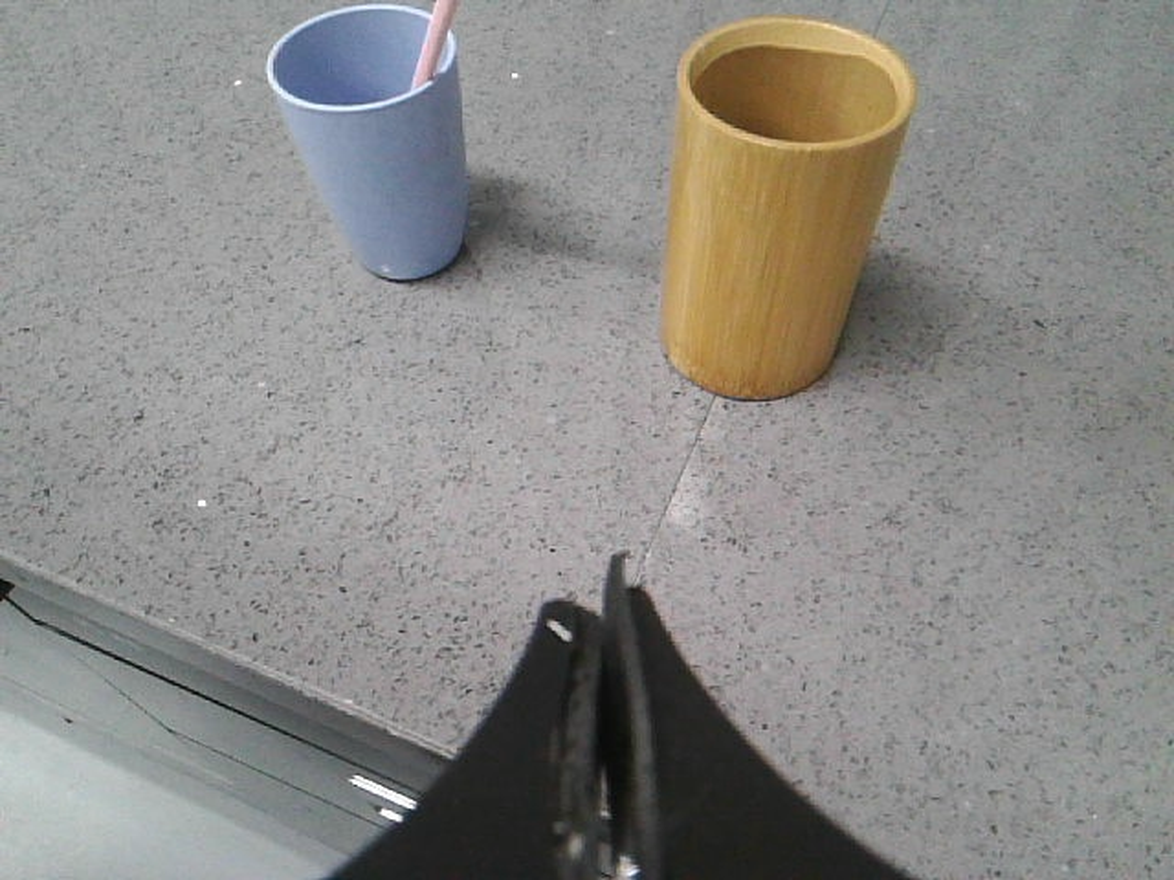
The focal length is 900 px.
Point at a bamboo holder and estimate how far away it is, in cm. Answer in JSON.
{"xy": [793, 105], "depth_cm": 35.6}
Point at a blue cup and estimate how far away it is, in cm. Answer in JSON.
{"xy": [380, 142], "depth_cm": 36.9}
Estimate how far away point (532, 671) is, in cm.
9.3
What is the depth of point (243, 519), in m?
0.368
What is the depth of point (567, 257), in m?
0.456
